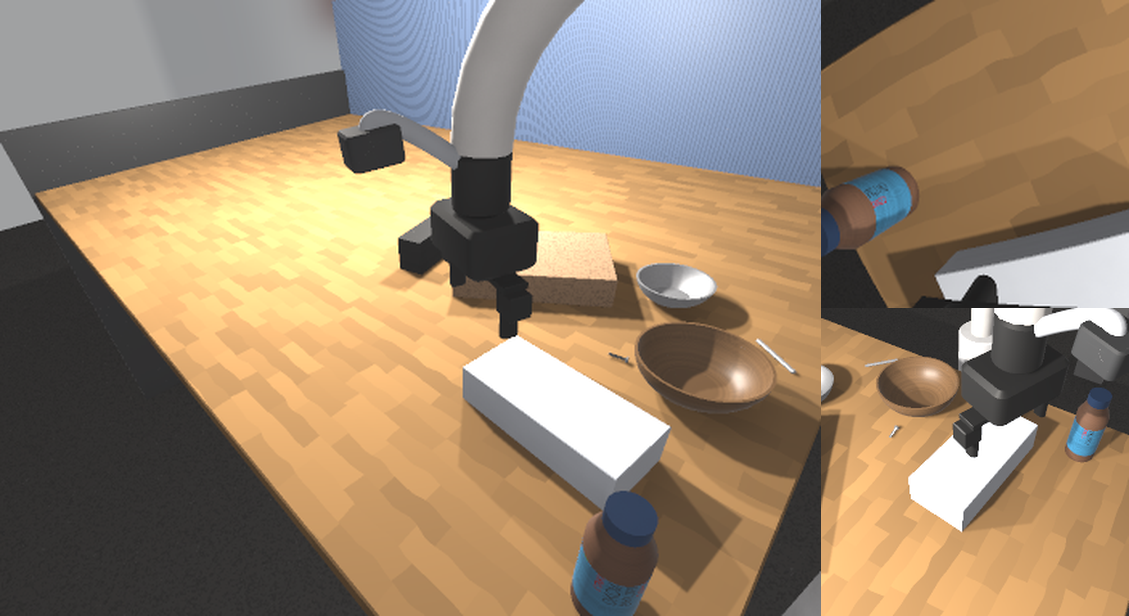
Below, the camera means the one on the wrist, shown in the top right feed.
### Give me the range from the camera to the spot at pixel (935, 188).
roughly 33.9 centimeters

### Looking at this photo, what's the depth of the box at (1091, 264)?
roughly 25.5 centimeters

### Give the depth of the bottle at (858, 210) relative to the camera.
roughly 26.8 centimeters

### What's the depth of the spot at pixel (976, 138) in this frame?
roughly 31.9 centimeters

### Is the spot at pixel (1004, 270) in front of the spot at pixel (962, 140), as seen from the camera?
yes

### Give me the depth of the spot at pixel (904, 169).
roughly 34.5 centimeters

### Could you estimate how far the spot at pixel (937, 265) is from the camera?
roughly 35.4 centimeters

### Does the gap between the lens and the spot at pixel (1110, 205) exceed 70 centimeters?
no

